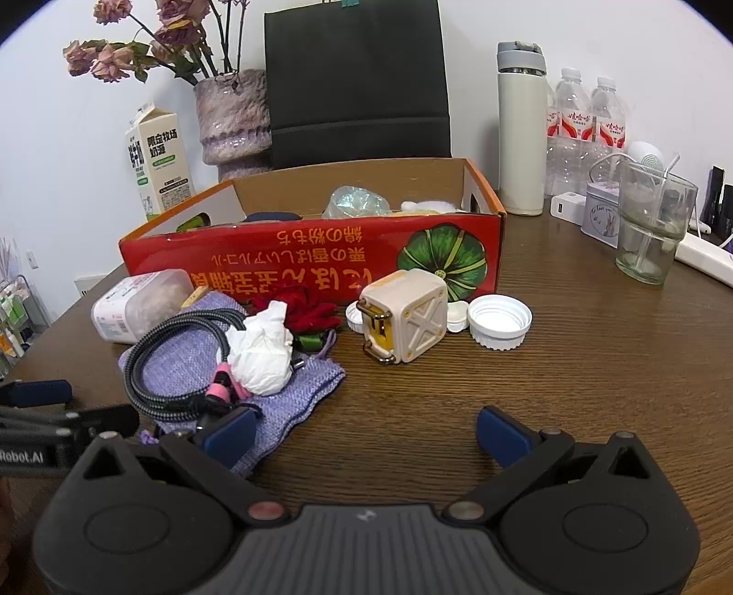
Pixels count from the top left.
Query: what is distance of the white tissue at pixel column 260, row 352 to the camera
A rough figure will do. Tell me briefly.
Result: Approximately 16 cm.
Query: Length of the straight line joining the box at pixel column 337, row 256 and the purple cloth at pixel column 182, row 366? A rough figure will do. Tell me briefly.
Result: Roughly 12 cm.
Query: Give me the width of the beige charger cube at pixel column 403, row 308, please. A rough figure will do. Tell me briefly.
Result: 5 cm or so.
